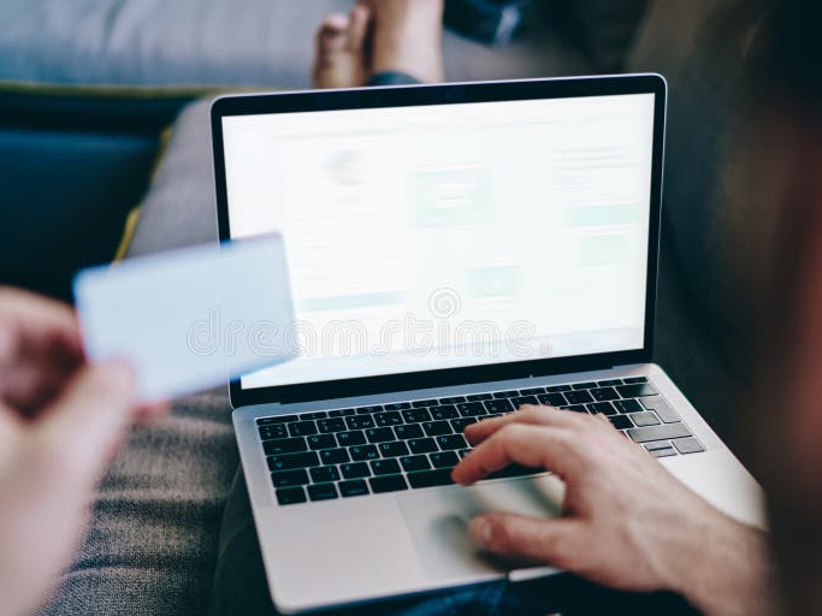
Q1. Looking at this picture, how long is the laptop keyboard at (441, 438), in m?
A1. close to 0.269 metres

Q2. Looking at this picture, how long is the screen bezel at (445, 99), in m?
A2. close to 0.294 metres

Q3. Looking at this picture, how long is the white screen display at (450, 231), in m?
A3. close to 0.279 metres

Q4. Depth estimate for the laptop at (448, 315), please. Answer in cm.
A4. Approximately 86.2 centimetres.

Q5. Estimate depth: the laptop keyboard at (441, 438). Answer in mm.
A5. Its depth is about 841 millimetres.

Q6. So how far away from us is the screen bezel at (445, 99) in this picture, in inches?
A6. The camera is 32.9 inches from the screen bezel at (445, 99).

